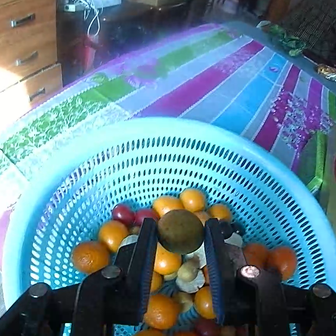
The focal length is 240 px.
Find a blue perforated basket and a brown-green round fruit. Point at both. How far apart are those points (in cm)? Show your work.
Blue perforated basket: pixel (119, 171), depth ≈ 28.0 cm
Brown-green round fruit: pixel (180, 232), depth ≈ 11.1 cm
Offset across the image ≈ 7.5 cm
Depth offset = 28.0 − 11.1 = 16.9 cm
Distance = √(offset across the image² + depth offset²) = √(7.5² + 16.9²) = 18.5 cm
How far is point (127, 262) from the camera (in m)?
0.086
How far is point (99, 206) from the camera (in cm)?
27.8
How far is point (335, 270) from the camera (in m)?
0.215
